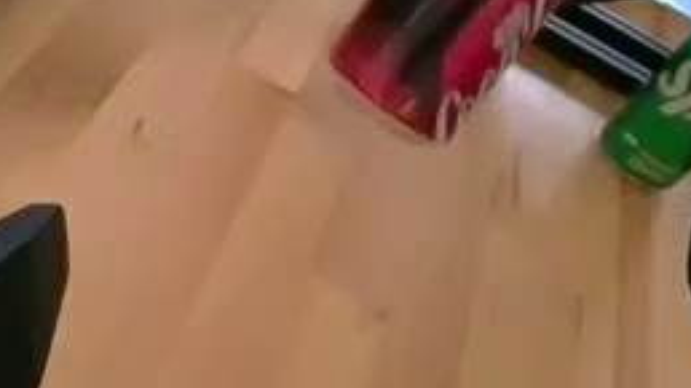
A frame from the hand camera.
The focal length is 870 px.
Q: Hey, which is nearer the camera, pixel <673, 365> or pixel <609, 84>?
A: pixel <673, 365>
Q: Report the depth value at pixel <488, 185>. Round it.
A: Depth: 23 inches.
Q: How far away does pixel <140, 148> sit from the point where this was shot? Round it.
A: That's 18 inches.
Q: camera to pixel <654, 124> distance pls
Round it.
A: That's 24 inches.
